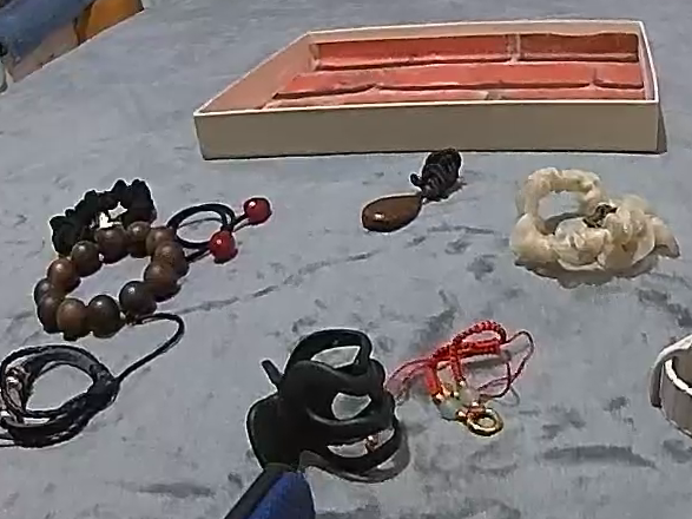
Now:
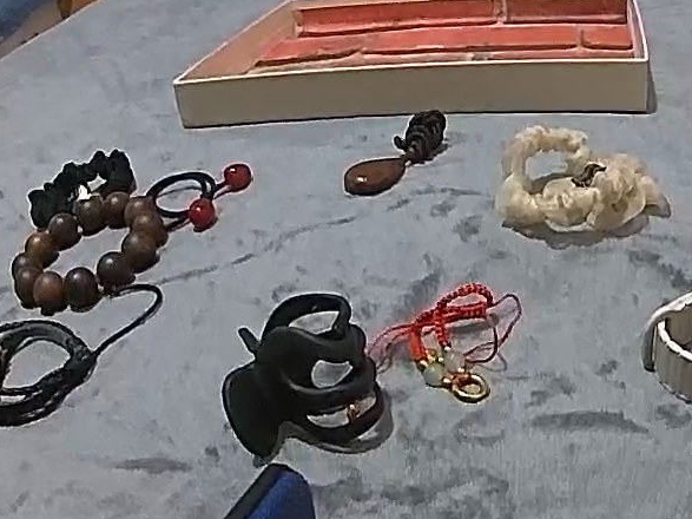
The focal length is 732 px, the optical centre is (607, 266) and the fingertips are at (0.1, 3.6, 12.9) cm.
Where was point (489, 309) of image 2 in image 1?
[503, 346]
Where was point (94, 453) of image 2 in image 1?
[119, 477]
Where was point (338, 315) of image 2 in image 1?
[359, 350]
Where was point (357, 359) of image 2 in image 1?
[376, 392]
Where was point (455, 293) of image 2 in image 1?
[470, 329]
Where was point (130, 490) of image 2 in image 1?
[154, 513]
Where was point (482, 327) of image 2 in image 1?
[496, 363]
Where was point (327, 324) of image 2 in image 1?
[347, 359]
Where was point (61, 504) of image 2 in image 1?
out of view
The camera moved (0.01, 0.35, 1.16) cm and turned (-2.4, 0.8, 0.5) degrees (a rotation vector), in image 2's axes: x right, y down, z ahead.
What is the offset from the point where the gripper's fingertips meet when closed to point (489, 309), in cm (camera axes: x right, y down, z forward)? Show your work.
Match in image 1: (503, 346)
Lens distortion: small
Without the rotation = (503, 346) rotated by (2.4, -0.8, -0.5) degrees = (494, 316)
Parallax in y = 316 − 309 = 7 px, too small to triangulate
Estimated depth ≈ 30.1 cm
Right of the camera = (x − centre x) × depth ÷ focal length = (489 − 607) × 30.1 ÷ 732 = -4.9 cm
Down from the camera = (y − centre y) × depth ÷ focal length = (309 − 266) × 30.1 ÷ 732 = 1.8 cm
Offset = (right, down, depth) − fingertips = (-4.9, 1.8, 30.1) − (0.1, 3.6, 12.9) = (-5.0, -1.8, 17.2) cm
Is that point where the fingertips would close? no
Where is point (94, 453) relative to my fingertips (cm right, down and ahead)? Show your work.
Match in image 1: (119, 477)
Lens distortion: too large to triangulate
Estimated depth ≈ 21.4 cm
Right of the camera ≈ -18.9 cm
Down from the camera ≈ 6.9 cm
Offset = (right, down, depth) − fingertips = (-18.9, 6.9, 21.4) − (0.1, 3.6, 12.9) = (-19.0, 3.3, 8.5) cm
Is that point where the fingertips would close? no
